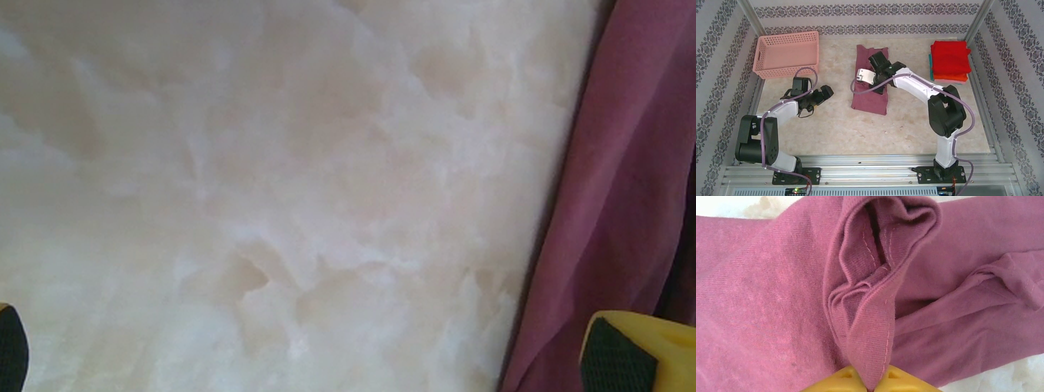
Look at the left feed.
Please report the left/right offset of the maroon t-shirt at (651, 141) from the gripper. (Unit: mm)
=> right: 144
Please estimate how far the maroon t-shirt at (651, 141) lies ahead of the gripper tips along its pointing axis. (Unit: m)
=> 0.137
